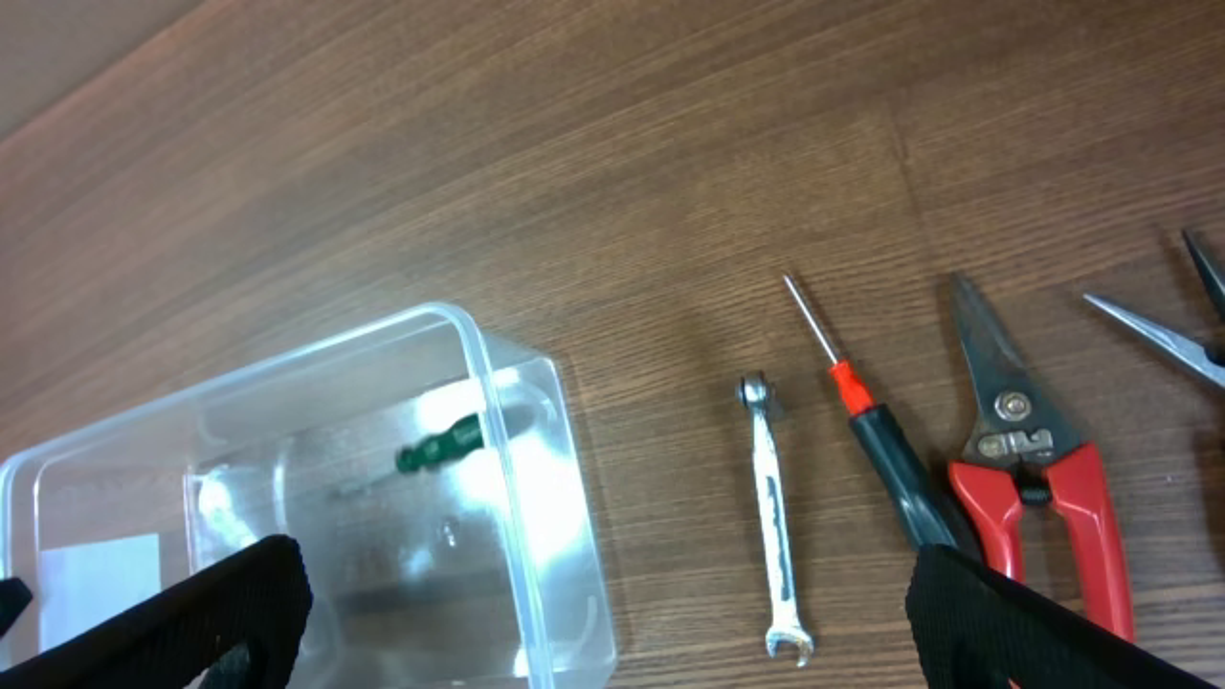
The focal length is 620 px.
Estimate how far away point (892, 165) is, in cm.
28.2
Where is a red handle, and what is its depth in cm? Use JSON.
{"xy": [1082, 506], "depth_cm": 23.0}
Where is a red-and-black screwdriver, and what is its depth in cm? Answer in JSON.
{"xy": [933, 525], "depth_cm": 24.4}
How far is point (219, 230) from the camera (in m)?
0.438
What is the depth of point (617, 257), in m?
0.326
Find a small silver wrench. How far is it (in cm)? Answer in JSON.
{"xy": [785, 630], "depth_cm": 27.1}
